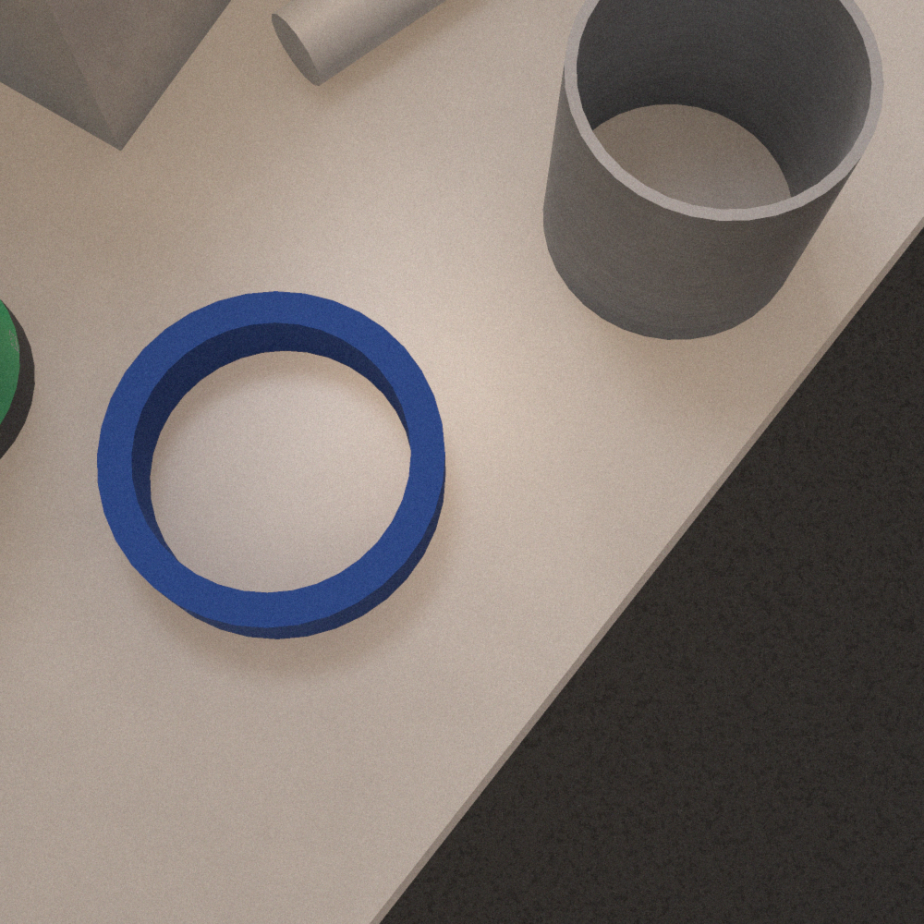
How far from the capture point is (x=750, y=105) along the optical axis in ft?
1.349

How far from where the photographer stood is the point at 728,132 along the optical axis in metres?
0.423

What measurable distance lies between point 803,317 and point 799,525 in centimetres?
71.6

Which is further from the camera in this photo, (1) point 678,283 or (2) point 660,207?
(1) point 678,283

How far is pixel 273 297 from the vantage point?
388 millimetres

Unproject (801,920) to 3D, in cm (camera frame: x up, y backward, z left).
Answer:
(-34.1, -102.7, -25.2)

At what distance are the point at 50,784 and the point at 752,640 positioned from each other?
782 millimetres

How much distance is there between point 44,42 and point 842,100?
8.43 inches

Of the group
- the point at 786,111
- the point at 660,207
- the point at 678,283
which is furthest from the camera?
the point at 786,111

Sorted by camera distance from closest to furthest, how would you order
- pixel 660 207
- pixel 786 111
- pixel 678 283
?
pixel 660 207
pixel 678 283
pixel 786 111

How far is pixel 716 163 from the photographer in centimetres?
42.1

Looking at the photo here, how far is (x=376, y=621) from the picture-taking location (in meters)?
0.389

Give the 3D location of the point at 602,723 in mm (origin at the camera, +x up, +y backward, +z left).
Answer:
(-201, -1063, -108)

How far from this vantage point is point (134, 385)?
381 mm

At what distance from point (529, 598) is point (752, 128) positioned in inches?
6.26

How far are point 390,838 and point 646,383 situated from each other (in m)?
0.149

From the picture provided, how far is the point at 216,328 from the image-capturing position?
385mm

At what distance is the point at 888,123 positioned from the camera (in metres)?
0.429

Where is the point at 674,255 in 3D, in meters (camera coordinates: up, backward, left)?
(0.053, -0.352, -0.054)

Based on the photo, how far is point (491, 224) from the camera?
419 millimetres

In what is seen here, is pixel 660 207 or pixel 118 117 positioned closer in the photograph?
pixel 660 207

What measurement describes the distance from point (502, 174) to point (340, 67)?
2.31 inches
